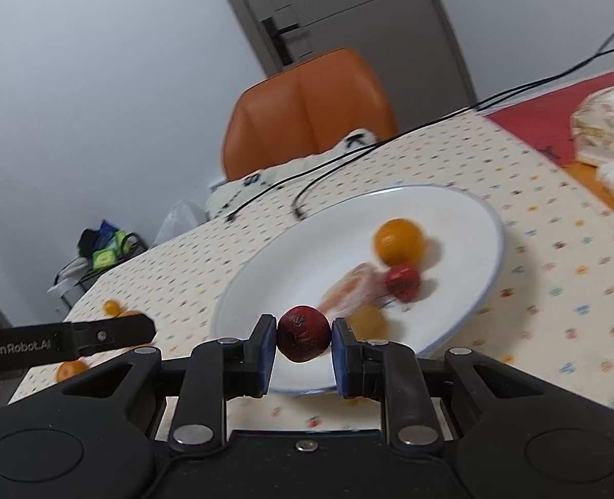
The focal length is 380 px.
Taking depth into account, what's the distance between pixel (178, 219) and pixel (280, 49) (m)? A rough figure will do. -> 0.9
Work out how far pixel (12, 302) is from the camera's viewpoint. Give it in m. A rough figure will do. -> 2.2
If you stretched a string from pixel (98, 86) straight to pixel (12, 302), how long would it be (m)? A rough figure will do. -> 1.8
